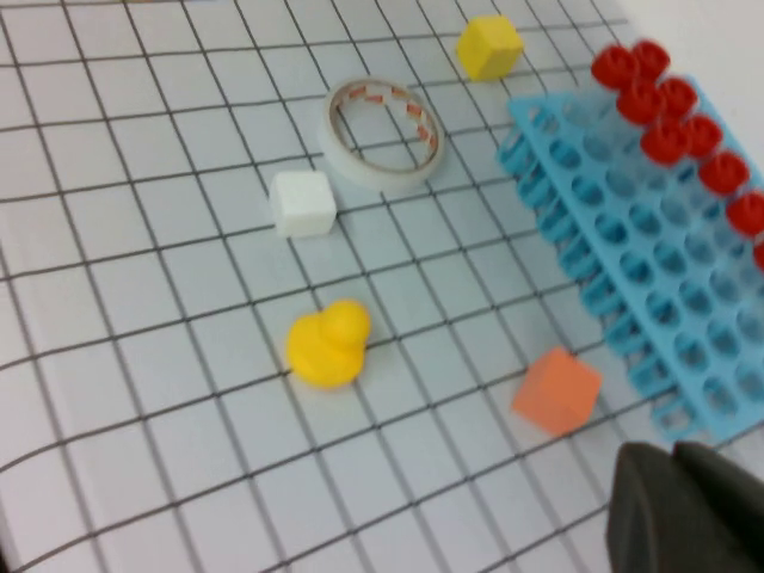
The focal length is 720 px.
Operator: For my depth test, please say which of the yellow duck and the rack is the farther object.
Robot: the rack
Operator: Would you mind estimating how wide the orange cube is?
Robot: about 4.6cm
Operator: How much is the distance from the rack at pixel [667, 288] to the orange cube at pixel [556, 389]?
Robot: about 11.8cm
